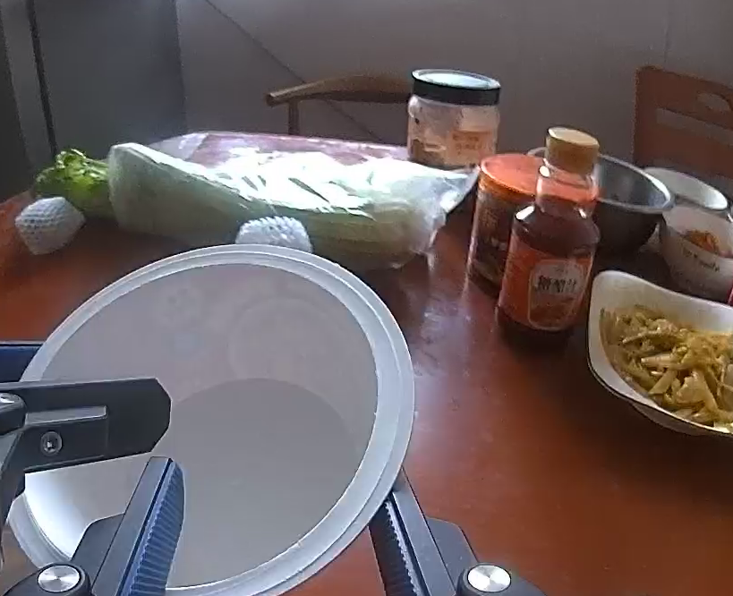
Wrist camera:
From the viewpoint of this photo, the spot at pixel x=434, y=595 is 3.0 inches away.
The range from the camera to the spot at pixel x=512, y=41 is 48.7 inches.
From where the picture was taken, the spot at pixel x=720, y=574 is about 9.3 inches away.
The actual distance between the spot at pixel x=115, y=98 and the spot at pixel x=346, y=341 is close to 47.2 inches.
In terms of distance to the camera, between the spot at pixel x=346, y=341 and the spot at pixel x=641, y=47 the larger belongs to the spot at pixel x=641, y=47.
